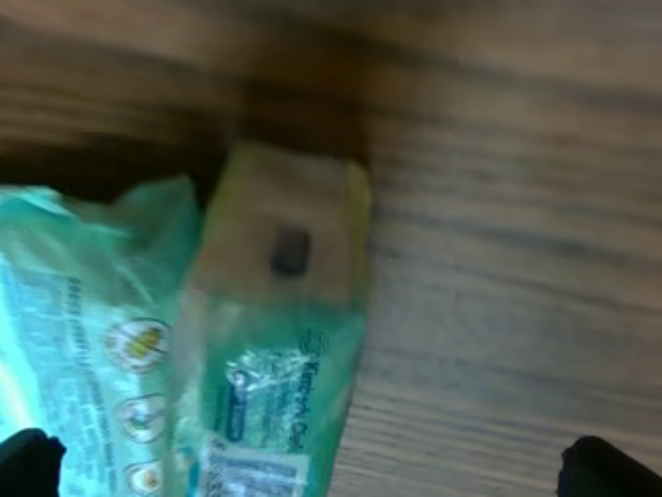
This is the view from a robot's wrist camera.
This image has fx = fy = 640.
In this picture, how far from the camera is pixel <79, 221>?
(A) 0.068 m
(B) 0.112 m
B

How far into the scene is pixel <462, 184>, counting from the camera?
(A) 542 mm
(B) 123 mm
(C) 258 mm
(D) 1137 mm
B

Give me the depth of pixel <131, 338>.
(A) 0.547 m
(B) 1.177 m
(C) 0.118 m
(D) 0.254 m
C

